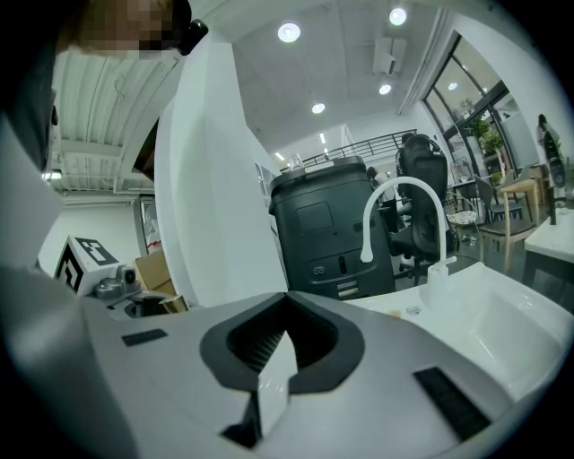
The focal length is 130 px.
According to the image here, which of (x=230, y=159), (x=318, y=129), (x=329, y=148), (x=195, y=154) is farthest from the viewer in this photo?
(x=329, y=148)

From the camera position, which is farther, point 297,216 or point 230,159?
point 297,216

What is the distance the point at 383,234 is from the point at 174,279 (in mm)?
1458

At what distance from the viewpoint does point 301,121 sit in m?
4.230

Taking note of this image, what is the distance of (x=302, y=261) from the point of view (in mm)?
635

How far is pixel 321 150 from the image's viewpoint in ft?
17.191

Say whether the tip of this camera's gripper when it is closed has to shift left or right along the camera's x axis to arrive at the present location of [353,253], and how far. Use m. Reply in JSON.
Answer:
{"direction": "right", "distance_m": 0.315}

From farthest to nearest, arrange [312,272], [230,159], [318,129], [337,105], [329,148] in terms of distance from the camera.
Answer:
[329,148], [318,129], [337,105], [312,272], [230,159]

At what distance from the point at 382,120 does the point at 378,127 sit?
425mm

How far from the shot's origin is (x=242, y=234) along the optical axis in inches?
14.15

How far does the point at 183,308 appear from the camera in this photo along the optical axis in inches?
4.39

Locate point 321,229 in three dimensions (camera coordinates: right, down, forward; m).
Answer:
(0.155, 0.010, 0.606)

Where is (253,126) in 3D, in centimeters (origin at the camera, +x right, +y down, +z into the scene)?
(-123.1, -360.4, 415.0)

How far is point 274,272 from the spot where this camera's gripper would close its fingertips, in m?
0.374

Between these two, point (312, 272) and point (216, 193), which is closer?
point (216, 193)

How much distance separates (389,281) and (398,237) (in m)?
0.440

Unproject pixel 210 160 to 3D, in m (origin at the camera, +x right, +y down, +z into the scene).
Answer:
(-0.195, -0.169, 0.294)

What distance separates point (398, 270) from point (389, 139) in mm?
5456

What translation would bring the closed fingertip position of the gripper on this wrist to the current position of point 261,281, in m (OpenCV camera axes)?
(-0.071, 0.109, 0.277)

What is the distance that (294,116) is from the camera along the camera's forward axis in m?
4.047

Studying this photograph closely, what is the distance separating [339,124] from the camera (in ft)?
14.709

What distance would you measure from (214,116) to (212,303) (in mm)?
569

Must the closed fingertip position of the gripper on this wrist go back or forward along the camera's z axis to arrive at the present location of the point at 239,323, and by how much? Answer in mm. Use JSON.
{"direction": "back", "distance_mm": 46}

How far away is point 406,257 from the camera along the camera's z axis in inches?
37.60

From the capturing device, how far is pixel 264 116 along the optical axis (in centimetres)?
386.6

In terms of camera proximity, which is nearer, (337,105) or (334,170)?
(334,170)

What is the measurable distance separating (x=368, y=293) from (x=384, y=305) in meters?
0.304
